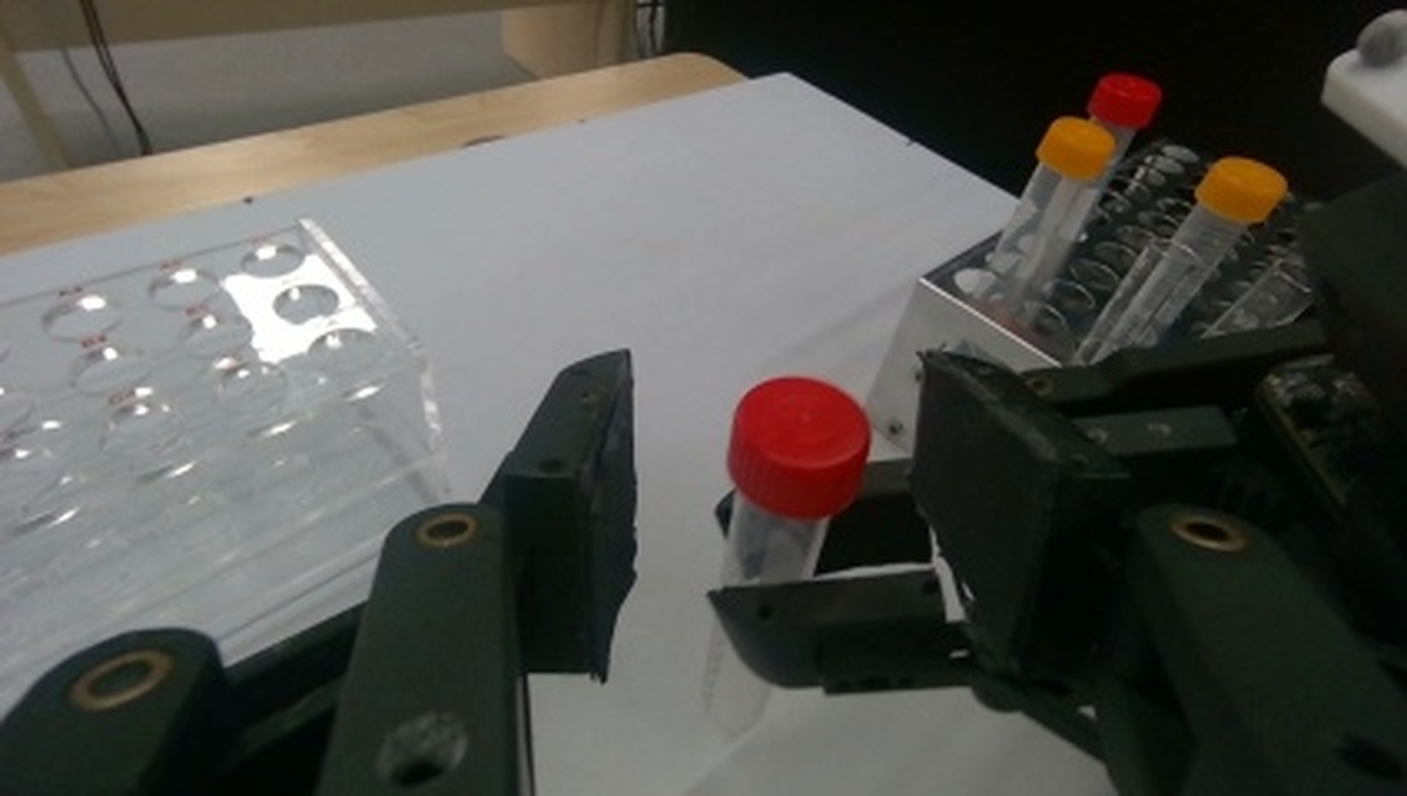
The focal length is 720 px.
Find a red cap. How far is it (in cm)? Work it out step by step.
Pixel: (1126, 97)
Edges: (1096, 91), (1153, 110)
Size in the image = sqrt((1153 - 1096)**2 + (110 - 91)**2) = 60 px
Physical size ~ 2.0 cm
Distance from the camera = focal length * physical size / size in the image = 720 * 2.0 / 60 = 24.0 cm
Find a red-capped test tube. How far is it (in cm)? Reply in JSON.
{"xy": [798, 446], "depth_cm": 11.0}
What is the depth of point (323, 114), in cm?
180.2
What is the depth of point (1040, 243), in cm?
25.6
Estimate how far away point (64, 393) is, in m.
0.173
